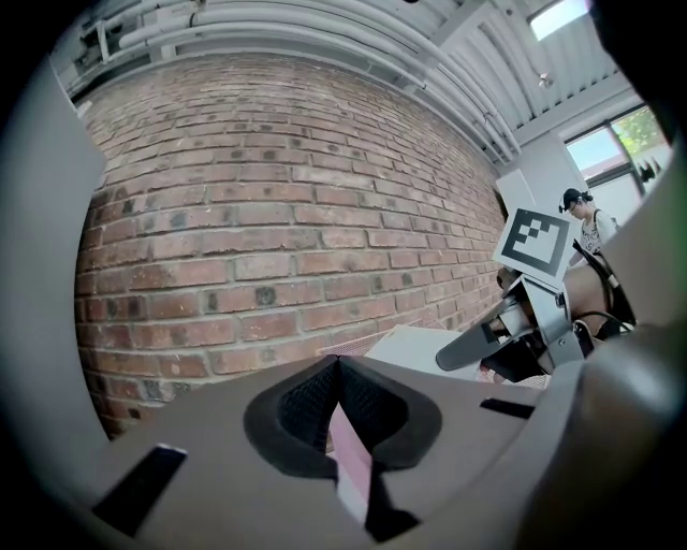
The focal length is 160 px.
Prompt: The point at (430, 264) vs the point at (333, 168): how much deeper into the scene is the first?
a: 4.8 cm b: 8.8 cm c: 2.6 cm
Response: b

Prompt: From where this photo was taken, how far away is the point at (269, 219)?
a: 3.1 cm b: 6.7 cm c: 14.7 cm d: 32.3 cm
Response: d

Prompt: Estimate how far from the lens the point at (322, 315) is.
a: 10.1 cm b: 18.4 cm c: 33.6 cm
Response: c

Prompt: how far the point at (345, 186) from the point at (212, 160)
a: 35.3 cm b: 20.1 cm c: 11.4 cm
Response: a

